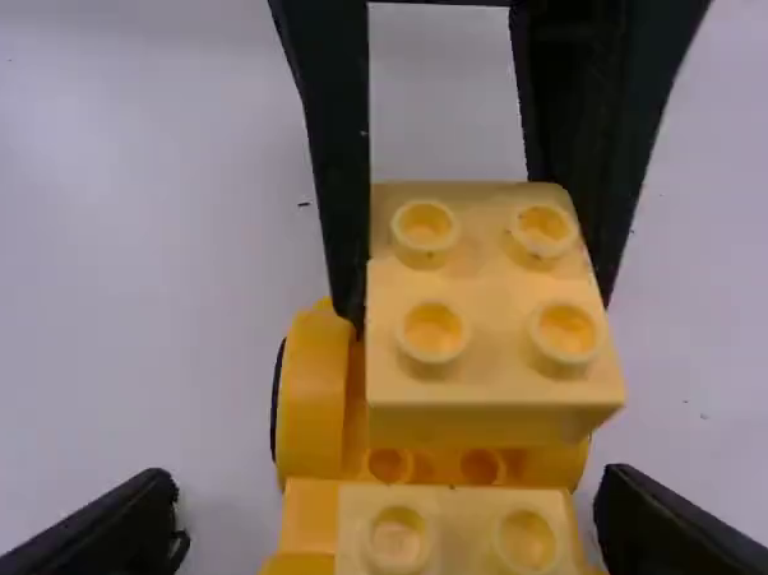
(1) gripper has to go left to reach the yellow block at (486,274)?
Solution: No
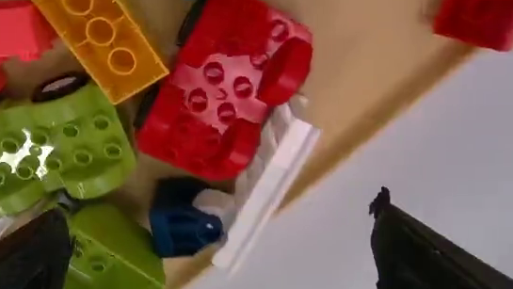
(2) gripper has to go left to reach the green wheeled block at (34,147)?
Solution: Yes
